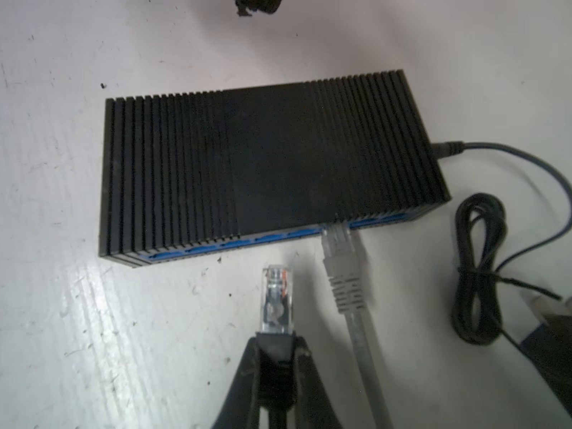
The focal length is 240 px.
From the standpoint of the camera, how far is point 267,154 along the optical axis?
0.337 ft

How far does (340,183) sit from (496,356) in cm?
10.3

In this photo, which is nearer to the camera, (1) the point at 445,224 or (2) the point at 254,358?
(2) the point at 254,358

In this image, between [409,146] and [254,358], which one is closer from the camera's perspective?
[254,358]

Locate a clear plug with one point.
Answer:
(276, 300)

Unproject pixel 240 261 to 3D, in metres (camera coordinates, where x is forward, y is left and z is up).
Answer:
(0.114, 0.022, -0.021)

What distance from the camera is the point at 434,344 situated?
0.112 meters

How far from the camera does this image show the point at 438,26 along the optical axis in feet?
0.559

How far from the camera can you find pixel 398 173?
0.105m

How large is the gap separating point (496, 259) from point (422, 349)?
6.0 cm

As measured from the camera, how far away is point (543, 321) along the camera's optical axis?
0.117 metres

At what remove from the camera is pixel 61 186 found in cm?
11.6

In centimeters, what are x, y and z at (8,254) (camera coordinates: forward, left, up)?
(10.5, 12.7, -1.7)

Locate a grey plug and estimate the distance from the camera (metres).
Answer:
(339, 252), 0.103 metres

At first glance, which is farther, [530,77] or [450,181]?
[530,77]

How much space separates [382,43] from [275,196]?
13.7 centimetres

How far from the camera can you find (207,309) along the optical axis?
107 mm

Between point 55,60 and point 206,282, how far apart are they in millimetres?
153

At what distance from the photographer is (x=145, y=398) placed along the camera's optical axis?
96mm
